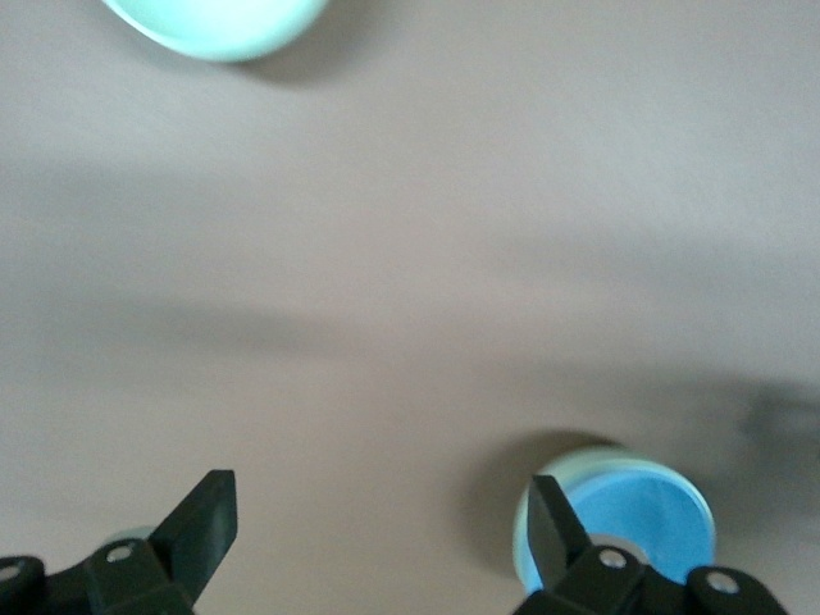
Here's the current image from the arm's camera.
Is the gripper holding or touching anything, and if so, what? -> One of its fingers reaches over the rim of a round blue container, which it may be gripping by the side.
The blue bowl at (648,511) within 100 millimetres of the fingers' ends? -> No.
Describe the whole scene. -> The camera looks down at a plain, pale grey surface with soft shadows across it. A pale turquoise round object is cut off by the top edge, and a round container with a bright blue inside is at the lower right. Two black gripper fingers with metal screws come in from the bottom.
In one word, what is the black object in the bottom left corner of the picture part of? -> Gripper
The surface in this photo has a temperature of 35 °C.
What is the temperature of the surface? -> 35 °C
